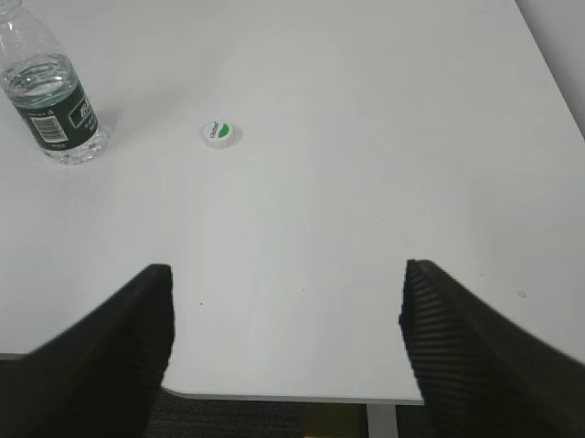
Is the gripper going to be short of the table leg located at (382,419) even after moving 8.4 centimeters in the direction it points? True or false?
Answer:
True
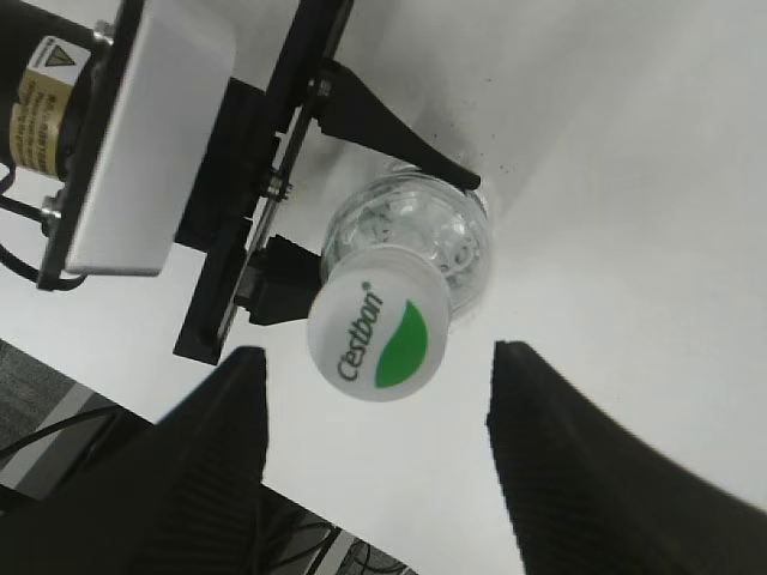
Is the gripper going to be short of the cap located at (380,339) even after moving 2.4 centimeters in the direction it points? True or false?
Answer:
False
